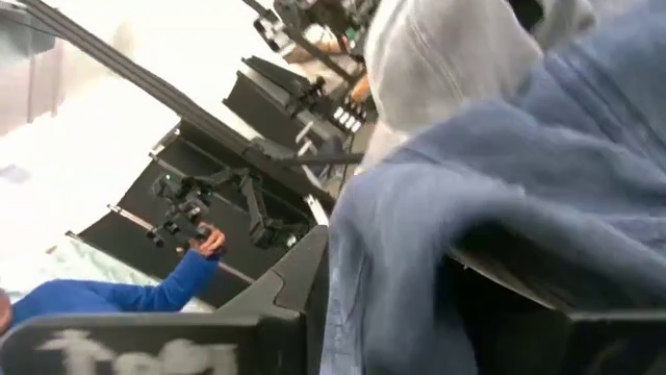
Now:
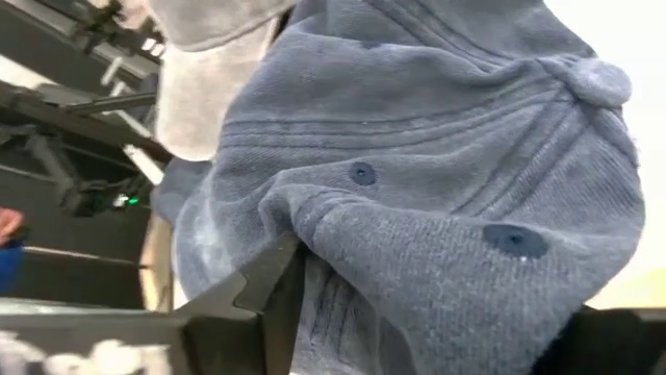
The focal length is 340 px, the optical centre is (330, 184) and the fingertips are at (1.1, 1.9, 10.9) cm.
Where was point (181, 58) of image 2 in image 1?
[388, 134]
